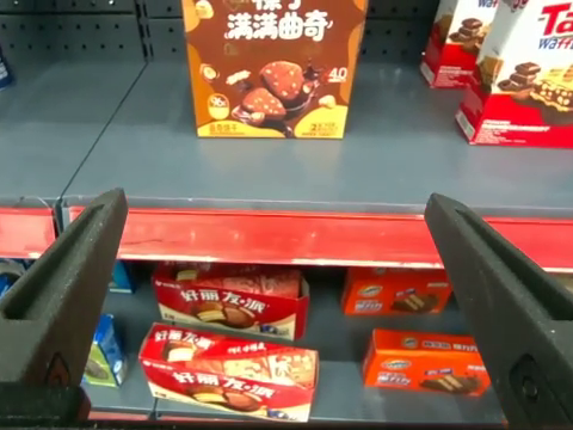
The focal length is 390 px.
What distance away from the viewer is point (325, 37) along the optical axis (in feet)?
0.988

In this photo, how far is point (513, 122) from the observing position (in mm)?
356

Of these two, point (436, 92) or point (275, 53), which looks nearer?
point (275, 53)

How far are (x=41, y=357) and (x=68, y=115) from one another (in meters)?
0.384

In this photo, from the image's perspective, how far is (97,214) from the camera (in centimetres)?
10.4

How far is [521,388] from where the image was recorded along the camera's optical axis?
0.084 meters

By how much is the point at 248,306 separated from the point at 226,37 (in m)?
0.424

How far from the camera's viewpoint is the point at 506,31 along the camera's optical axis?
311mm

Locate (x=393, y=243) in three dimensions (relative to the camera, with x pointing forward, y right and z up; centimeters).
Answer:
(30.4, 8.0, -2.2)

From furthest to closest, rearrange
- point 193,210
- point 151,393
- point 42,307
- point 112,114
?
point 151,393, point 112,114, point 193,210, point 42,307

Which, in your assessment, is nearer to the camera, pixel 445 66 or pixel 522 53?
pixel 522 53

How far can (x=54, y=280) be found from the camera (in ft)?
0.273

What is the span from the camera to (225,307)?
621mm

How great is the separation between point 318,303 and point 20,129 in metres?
0.529

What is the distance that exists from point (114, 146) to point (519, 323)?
1.112ft

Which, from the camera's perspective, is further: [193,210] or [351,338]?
[351,338]

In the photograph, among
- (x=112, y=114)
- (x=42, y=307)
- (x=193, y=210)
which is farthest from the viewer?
(x=112, y=114)

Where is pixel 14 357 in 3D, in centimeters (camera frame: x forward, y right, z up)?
(6.3, -4.7, -2.5)

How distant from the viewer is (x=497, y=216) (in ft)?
1.014

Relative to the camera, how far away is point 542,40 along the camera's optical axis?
31.0 centimetres

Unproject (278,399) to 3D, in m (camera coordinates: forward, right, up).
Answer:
(0.520, -0.011, -0.246)

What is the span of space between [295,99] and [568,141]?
9.72 inches

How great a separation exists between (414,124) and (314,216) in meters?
0.174
